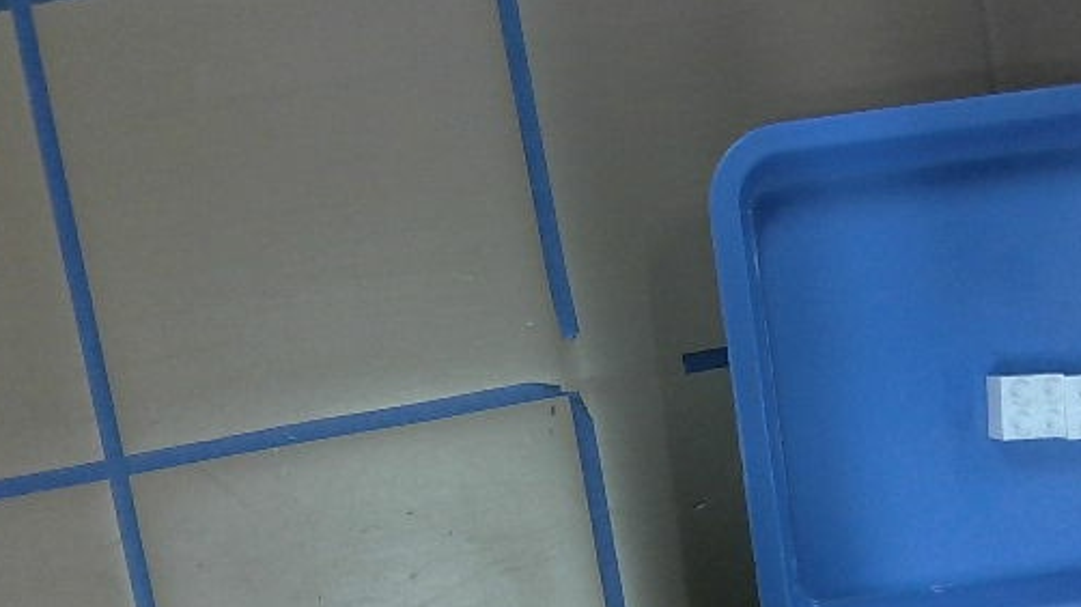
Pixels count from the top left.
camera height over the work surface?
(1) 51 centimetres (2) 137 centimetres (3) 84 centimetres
1
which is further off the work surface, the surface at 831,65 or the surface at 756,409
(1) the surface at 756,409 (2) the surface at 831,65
1
